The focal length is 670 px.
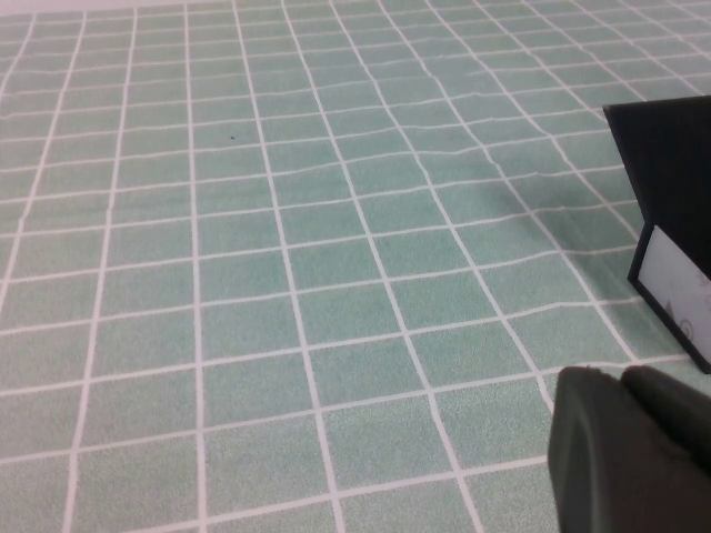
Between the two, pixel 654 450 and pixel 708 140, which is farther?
pixel 708 140

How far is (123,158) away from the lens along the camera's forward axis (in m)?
0.47

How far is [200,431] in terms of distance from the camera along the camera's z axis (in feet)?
0.94

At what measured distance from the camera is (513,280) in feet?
1.16

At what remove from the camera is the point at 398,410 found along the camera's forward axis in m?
0.29

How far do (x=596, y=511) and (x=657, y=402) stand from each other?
36 millimetres

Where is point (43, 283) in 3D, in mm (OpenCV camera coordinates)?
(-167, 4, 367)

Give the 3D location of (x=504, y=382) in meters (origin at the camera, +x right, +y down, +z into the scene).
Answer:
(0.068, 0.048, 0.300)

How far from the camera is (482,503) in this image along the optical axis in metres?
0.26

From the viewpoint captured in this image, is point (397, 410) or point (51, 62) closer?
point (397, 410)

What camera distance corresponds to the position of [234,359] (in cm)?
31.8

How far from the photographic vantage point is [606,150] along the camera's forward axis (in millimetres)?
449

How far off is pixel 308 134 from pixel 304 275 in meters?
0.16

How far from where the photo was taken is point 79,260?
0.38 meters

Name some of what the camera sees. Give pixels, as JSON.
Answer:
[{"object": "glasses case", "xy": [672, 189]}]

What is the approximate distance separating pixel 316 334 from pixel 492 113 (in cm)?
25.4

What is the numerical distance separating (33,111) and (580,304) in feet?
1.43

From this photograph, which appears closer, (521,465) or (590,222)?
(521,465)
